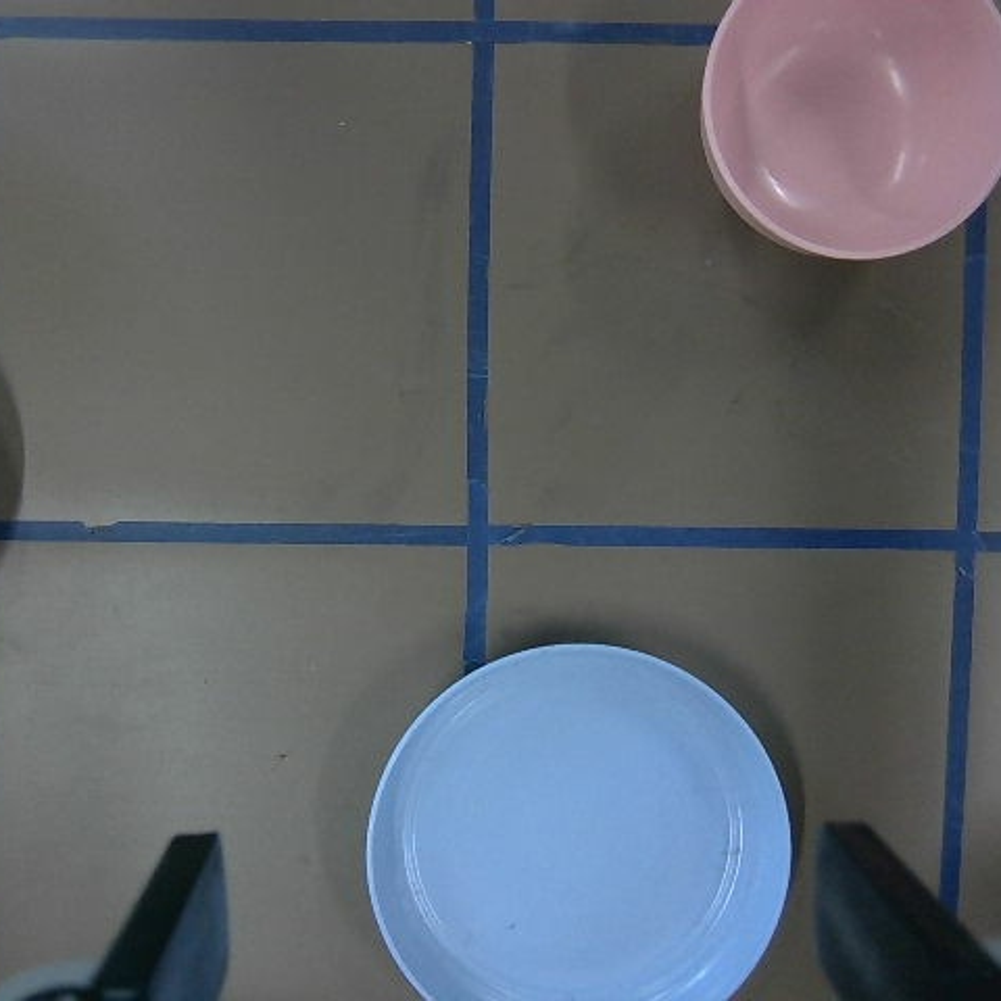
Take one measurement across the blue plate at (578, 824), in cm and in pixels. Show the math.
True size ≈ 19.7 cm
Opposite edges: (370, 822), (787, 822)
Size in pixels = 787 - 370 = 417 px
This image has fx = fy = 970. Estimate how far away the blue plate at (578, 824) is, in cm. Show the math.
Depth = focal length × true size / size in pixels = 970 × 19.7 / 417 = 45.8 cm
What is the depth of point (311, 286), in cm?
46.6
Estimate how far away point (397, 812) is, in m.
0.47
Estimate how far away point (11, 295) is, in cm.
46.5
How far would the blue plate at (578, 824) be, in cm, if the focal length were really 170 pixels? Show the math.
Depth = focal length × true size / size in pixels = 170 × 19.7 / 417 = 8.0 cm
